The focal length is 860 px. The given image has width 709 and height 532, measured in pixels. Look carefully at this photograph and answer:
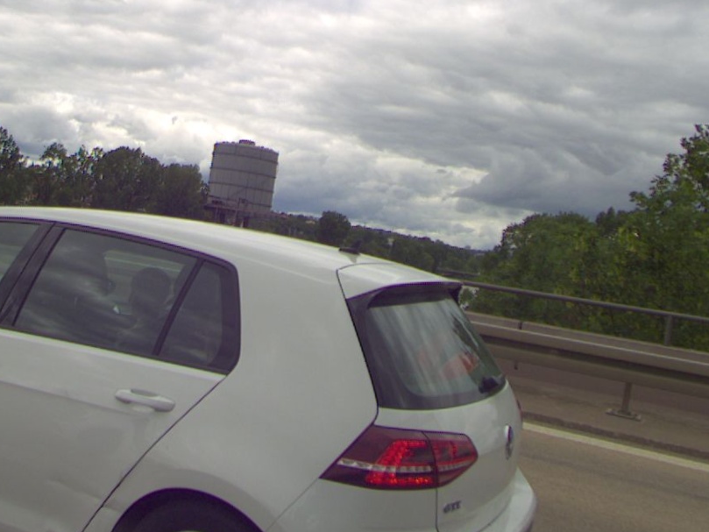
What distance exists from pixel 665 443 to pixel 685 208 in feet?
33.4

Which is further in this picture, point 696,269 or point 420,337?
point 696,269

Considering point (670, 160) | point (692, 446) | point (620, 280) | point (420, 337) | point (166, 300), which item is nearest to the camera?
point (420, 337)

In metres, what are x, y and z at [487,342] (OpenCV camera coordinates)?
(0.36, 0.20, 2.59)

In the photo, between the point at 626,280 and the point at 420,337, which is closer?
the point at 420,337

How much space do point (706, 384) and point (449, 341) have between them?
22.3ft

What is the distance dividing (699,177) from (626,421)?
14.7ft

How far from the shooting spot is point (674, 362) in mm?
8760

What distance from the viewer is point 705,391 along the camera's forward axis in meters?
8.69

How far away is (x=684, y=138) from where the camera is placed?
40.0ft

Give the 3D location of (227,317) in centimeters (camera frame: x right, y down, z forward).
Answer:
(-47, 18, 312)

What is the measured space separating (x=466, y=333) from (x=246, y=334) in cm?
143

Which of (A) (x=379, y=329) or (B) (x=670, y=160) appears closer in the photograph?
(A) (x=379, y=329)

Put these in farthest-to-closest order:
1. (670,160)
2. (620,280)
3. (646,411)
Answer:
(670,160) > (620,280) > (646,411)

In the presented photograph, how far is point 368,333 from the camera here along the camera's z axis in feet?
9.05

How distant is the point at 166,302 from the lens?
287 cm

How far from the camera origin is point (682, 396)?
990 cm

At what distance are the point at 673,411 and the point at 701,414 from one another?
258mm

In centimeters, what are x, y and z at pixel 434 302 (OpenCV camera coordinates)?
(22, 10, 268)

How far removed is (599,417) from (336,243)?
617 cm

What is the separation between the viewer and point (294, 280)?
2.84 meters

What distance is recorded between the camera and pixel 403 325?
260 cm

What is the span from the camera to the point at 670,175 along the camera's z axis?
1920 cm
